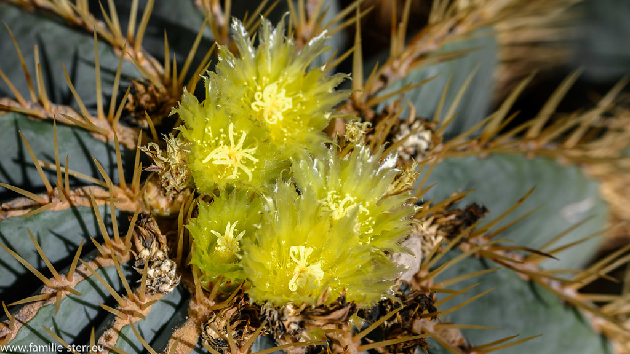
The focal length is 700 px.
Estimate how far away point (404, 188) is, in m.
0.20
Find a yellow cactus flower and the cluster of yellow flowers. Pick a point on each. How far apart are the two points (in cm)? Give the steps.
Yellow cactus flower: pixel (311, 254), depth ≈ 18.2 cm
Cluster of yellow flowers: pixel (288, 181), depth ≈ 18.6 cm
Gap in the image plane ≈ 2.0 cm
Depth gap = 18.6 − 18.2 = 0.4 cm
Distance = √(gap in the image plane² + depth gap²) = √(2.0² + 0.4²) = 2.0 cm
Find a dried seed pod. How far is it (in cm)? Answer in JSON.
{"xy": [154, 255], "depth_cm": 18.6}
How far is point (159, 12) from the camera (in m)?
0.24
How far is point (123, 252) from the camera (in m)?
0.19
